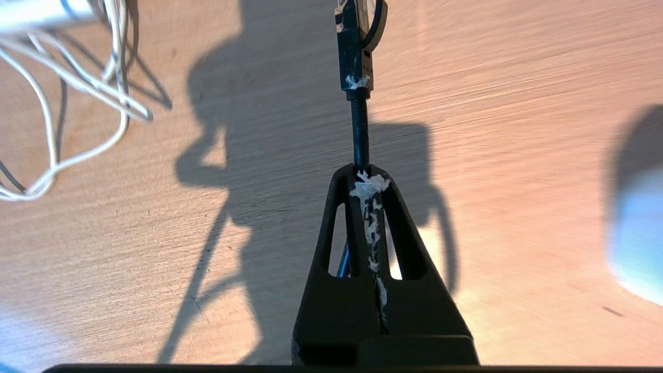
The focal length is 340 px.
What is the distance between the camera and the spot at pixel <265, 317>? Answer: 19.7 centimetres
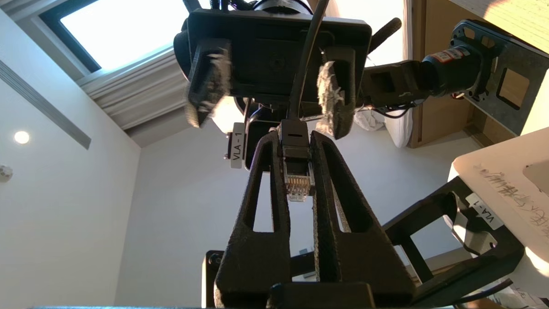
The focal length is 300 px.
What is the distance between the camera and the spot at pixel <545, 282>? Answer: 25.4 centimetres
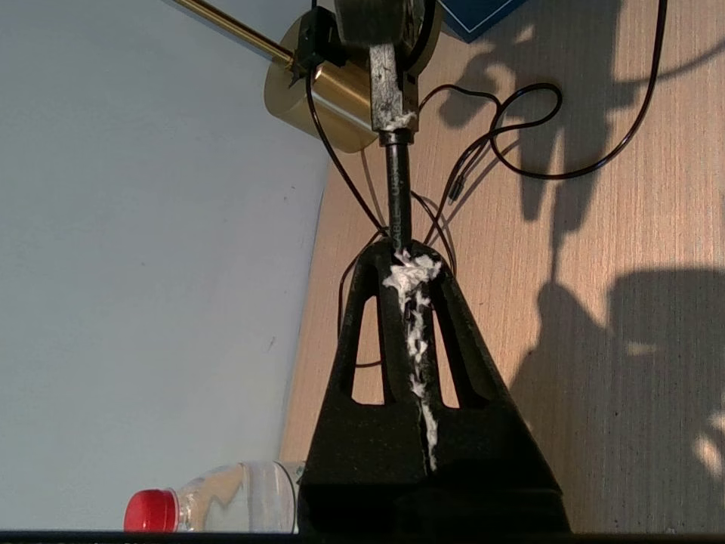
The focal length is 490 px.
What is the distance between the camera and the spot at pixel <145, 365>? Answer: 45.5 centimetres
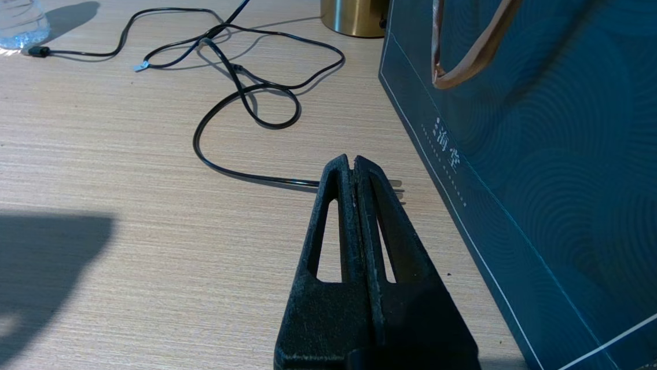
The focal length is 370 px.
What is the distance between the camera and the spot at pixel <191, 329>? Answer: 22.3 centimetres
